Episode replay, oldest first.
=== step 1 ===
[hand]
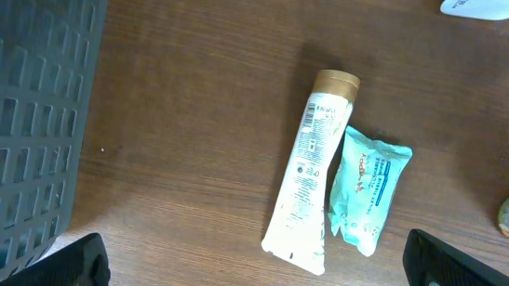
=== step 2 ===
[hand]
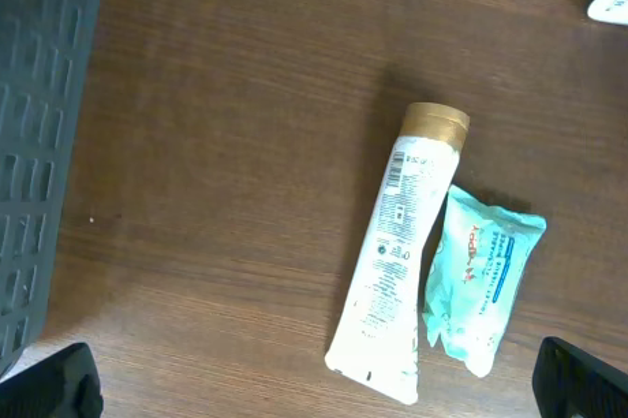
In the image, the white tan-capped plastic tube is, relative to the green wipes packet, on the left.
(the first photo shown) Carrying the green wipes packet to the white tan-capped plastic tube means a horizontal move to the left in the frame.
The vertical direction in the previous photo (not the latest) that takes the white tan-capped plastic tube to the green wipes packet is up.
